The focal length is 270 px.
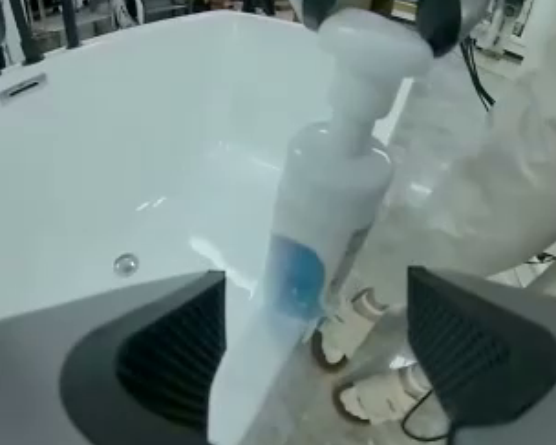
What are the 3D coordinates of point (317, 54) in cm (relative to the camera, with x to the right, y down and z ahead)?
(11.2, -50.9, 72.9)

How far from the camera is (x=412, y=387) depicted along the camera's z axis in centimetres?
58.5

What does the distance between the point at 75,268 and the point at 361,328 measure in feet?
2.38

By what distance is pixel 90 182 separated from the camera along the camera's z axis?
666 millimetres

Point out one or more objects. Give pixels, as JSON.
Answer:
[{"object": "bottle", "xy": [319, 204]}]

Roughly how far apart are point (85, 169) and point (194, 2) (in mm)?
3102

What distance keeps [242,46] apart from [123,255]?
0.75 meters

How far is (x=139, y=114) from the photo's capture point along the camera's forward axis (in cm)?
70.5

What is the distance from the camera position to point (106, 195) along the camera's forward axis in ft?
2.37

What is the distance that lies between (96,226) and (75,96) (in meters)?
0.34

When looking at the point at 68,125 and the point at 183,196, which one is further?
the point at 183,196

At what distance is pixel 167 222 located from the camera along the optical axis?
0.81 m

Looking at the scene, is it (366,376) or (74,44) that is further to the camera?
(366,376)

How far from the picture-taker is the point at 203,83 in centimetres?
83.8

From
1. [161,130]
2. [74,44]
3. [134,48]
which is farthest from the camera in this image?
[161,130]

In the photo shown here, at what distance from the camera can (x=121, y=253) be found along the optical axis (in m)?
0.73

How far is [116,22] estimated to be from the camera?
1.98m

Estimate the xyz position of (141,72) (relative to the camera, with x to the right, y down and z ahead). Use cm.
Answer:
(-38.6, -38.2, 64.9)
